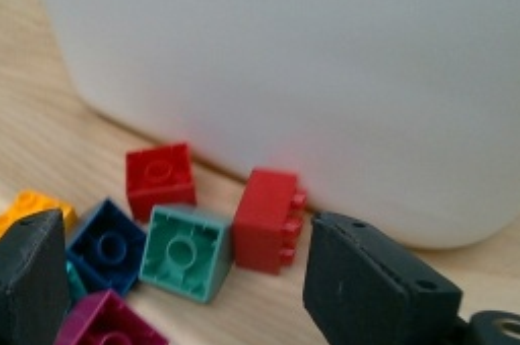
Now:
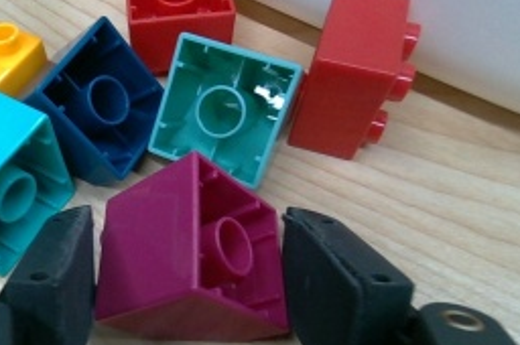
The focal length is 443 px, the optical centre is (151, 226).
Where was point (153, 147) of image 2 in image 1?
[142, 274]
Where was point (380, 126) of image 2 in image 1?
[289, 255]
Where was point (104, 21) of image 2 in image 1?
[107, 200]
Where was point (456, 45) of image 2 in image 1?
[335, 200]
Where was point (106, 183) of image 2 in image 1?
hidden
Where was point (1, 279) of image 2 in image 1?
out of view
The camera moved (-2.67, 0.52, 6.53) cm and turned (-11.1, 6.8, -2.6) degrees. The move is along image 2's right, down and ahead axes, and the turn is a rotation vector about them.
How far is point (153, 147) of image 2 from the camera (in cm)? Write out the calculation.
Match in image 1: (142, 274)
Lens distortion: small
With the camera's turn undone = (142, 274) rotated by (11.1, -6.8, 2.6) degrees = (89, 186)
Disparity in x = 89 − 153 = -64 px
Pixels from centre = 89 − 151 = -62 px
Depth = (focal length × move right − pixels from centre × move ahead) / disparity = (443 × (-2.67) − (-62) × 6.53) / (-64) = (-1182.81 − (-404.86)) / (-64) = -777.95 / (-64) = 12.2 cm
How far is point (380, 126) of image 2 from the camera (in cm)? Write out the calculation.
Match in image 1: (289, 255)
Lens distortion: small
With the camera's turn undone = (289, 255) rotated by (11.1, -6.8, 2.6) degrees = (234, 174)
Disparity in x = 234 − 380 = -146 px
Pixels from centre = 234 − 151 = 83 px
Depth = (focal length × move right − pixels from centre × move ahead) / disparity = (443 × (-2.67) − 83 × 6.53) / (-146) = (-1182.81 − 541.99) / (-146) = -1724.8 / (-146) = 11.8 cm
